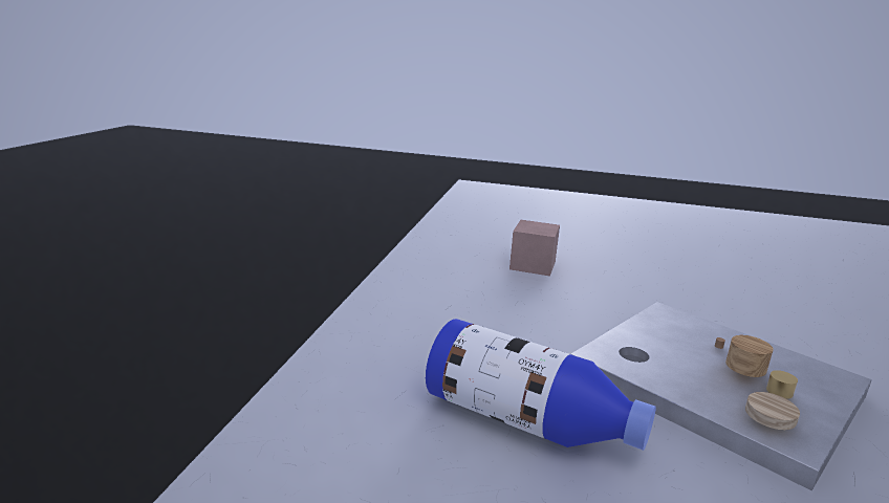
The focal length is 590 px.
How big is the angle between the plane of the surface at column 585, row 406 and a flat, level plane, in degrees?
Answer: 61°
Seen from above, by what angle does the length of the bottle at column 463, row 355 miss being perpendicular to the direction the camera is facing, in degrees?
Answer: 30°
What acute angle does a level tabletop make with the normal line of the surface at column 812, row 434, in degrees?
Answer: 90°
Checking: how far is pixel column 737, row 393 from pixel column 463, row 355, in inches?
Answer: 9 inches
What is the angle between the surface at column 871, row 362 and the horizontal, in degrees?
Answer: 0°
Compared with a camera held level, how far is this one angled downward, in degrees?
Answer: 21°
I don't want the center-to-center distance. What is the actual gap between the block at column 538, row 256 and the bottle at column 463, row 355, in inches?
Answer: 10 inches
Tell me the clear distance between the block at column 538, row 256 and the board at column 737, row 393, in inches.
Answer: 5 inches
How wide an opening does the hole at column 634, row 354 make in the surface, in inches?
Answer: 1 inch
